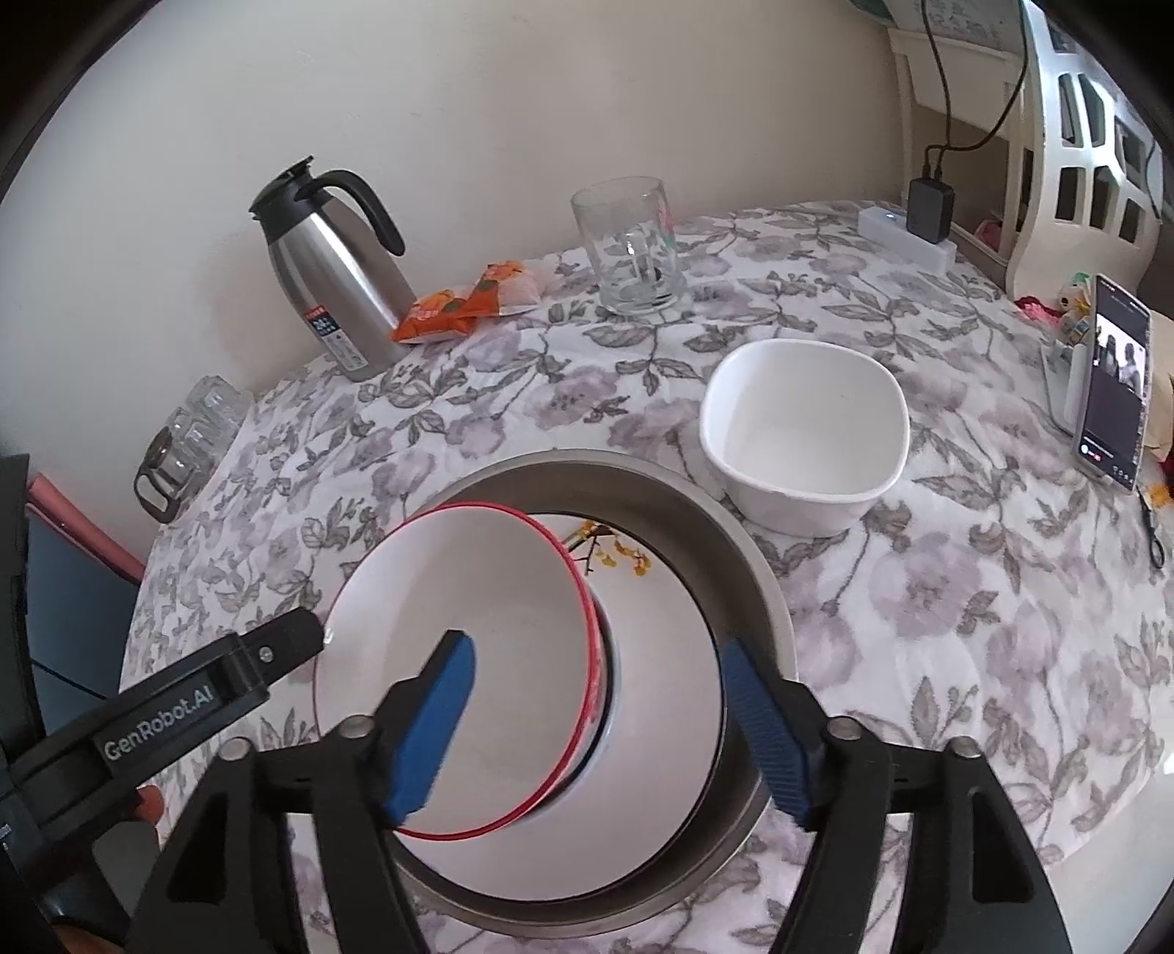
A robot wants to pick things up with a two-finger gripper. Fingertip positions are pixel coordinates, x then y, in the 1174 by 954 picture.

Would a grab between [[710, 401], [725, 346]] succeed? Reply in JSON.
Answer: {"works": false, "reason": "finger_hits_object"}

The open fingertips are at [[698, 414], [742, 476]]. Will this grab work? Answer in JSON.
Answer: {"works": false, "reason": "slips"}

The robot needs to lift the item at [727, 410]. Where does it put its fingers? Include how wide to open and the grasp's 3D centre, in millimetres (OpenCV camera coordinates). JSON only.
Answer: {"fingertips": [[674, 454], [762, 433]], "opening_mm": 52, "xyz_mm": [69, -41, 244]}

